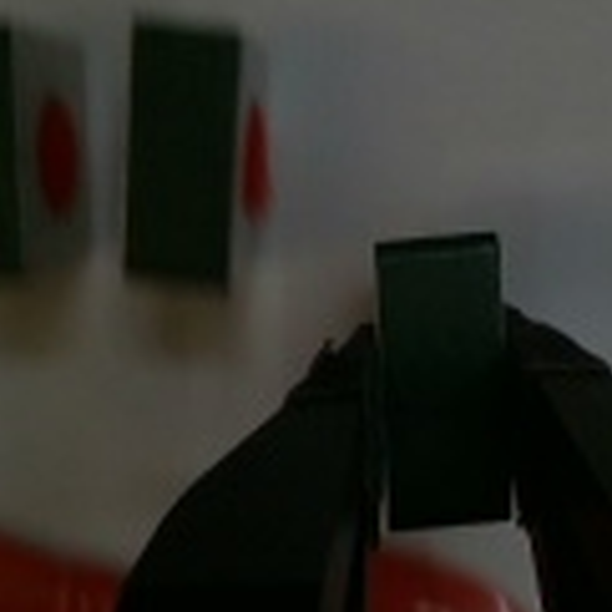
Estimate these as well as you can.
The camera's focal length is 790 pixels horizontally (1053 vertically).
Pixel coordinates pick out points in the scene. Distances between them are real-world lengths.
Q: distance between the point at (x=113, y=73) and the point at (x=306, y=22)?
A: 4.3 cm
Q: distance between the point at (x=331, y=240) and the point at (x=609, y=533)?
A: 10.4 cm
Q: distance between the point at (x=73, y=533) and the point at (x=270, y=250)?
A: 6.8 cm
Q: Tell me the distance between the camera and the point at (x=265, y=83).
A: 17.8 cm
Q: Range to the point at (x=609, y=533)?
A: 8.4 cm
Q: How far does the camera sit from the point at (x=306, y=22)?
A: 17.6 cm
Q: What's the distance to the point at (x=331, y=240) from the camera position?
A: 18.1 cm
